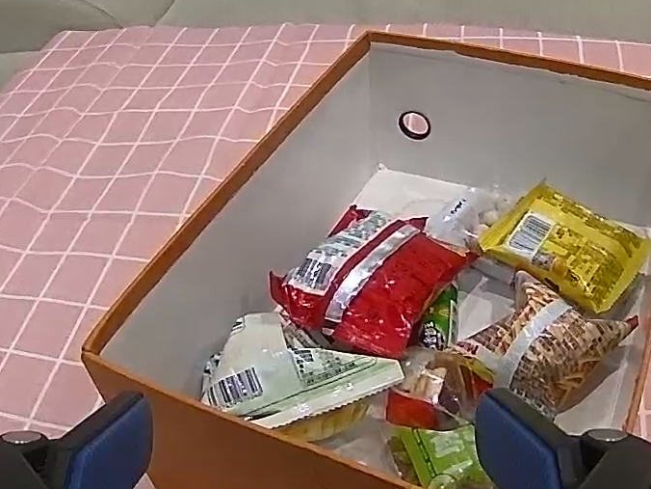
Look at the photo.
### Should someone behind the camera, looking the same way, grab the orange box at column 514, row 120 with their left or right hand to avoid reaching across their body?
Right

### To put a marker next to the red snack packet at column 365, row 285 on the side nearest the yellow packet at column 579, row 251, should it go on the right or left of the red snack packet at column 365, row 285 in the photo?
Right

### If the red snack packet at column 365, row 285 got shoved away from the yellow packet at column 579, row 251, would it move to the right from the camera's view?
No

### Suppose a fan blew on the orange box at column 514, row 120 from the side that faces away from the centre of the picture. Which way would it get pushed, right or left?
Left

